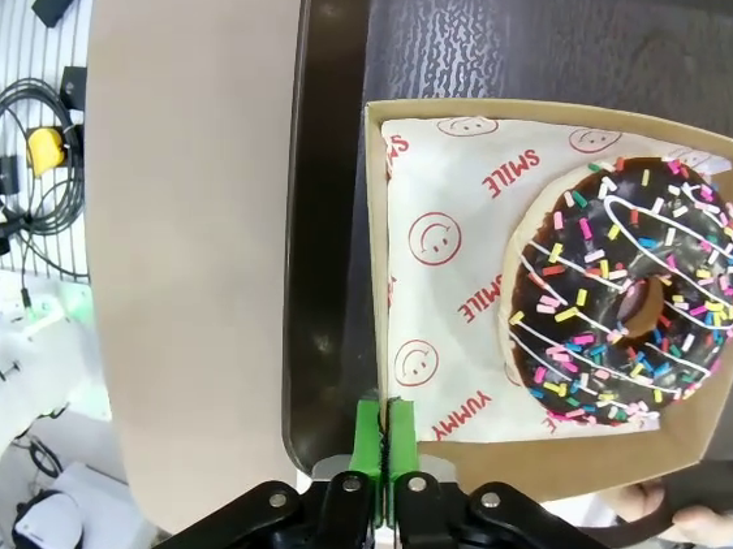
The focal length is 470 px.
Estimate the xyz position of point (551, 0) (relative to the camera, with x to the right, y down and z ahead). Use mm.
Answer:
(138, -207, 294)

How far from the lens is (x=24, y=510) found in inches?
56.10

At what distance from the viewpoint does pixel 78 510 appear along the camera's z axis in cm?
154.7

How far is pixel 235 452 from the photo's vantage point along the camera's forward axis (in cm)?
48.3

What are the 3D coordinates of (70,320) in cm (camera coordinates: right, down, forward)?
(-44.3, 6.5, 61.1)

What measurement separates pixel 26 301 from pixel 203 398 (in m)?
0.36

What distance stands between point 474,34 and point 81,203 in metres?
0.55

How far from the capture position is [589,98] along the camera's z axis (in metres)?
0.30

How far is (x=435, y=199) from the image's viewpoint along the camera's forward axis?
204 millimetres

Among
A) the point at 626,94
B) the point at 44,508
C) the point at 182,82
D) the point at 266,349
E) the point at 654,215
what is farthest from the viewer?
the point at 44,508

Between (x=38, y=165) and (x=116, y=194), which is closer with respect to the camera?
(x=116, y=194)

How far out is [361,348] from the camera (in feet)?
1.26

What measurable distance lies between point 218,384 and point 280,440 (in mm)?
88

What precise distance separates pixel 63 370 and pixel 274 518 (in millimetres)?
642

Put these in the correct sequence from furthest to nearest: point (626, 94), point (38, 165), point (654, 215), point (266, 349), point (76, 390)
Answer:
point (76, 390) → point (38, 165) → point (266, 349) → point (626, 94) → point (654, 215)

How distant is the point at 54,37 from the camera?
19.78 inches

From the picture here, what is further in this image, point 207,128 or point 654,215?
point 207,128

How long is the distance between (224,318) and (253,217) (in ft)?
0.34

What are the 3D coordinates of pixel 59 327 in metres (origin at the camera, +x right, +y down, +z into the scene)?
(-0.451, 0.073, 0.588)

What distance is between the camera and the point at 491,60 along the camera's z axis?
0.32m

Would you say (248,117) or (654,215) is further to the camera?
(248,117)

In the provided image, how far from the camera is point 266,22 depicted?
0.34 metres

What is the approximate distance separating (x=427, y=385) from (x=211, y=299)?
0.27m
